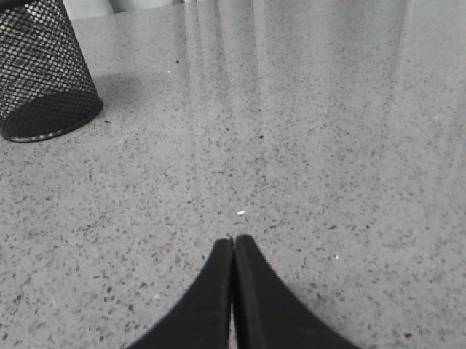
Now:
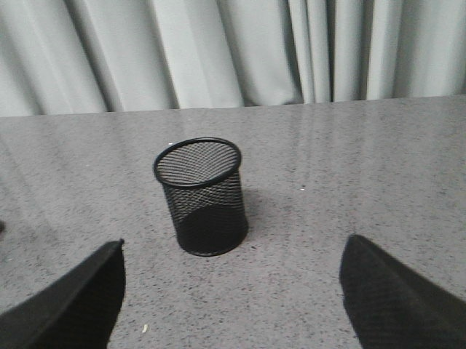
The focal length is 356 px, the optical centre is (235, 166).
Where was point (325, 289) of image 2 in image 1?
[196, 141]
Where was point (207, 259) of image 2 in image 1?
[41, 143]
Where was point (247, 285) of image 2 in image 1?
[92, 157]
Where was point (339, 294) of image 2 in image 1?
[213, 142]
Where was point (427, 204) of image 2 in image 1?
[315, 54]
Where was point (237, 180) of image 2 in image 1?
[62, 23]
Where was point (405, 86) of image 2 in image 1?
out of view
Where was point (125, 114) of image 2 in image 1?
out of view
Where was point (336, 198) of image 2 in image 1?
[214, 65]
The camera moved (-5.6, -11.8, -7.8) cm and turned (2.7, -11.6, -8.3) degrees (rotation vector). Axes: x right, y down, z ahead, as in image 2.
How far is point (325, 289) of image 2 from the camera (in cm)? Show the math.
Same point in image 1: (196, 141)
Lens distortion: small
With the camera's turn undone = (196, 141) rotated by (-2.7, 11.6, 8.3) degrees = (271, 158)
Parallax in y = 158 − 289 = -131 px
Pixels from centre = 158 − 166 = -8 px
Depth = (focal length × move down − pixels from centre × move ahead) / parallax = (356 × (-11.8) − (-8) × (-7.8)) / (-131) = (-4200.8 − 62.4) / (-131) = -4263.2 / (-131) = 32.5 cm
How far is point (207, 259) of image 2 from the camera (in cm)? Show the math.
Same point in image 1: (41, 143)
Lens distortion: small
With the camera's turn undone = (41, 143) rotated by (-2.7, 11.6, 8.3) degrees = (130, 141)
Parallax in y = 141 − 259 = -118 px
Pixels from centre = 141 − 166 = -25 px
Depth = (focal length × move down − pixels from centre × move ahead) / parallax = (356 × (-11.8) − (-25) × (-7.8)) / (-118) = (-4200.8 − 195) / (-118) = -4395.8 / (-118) = 37.3 cm
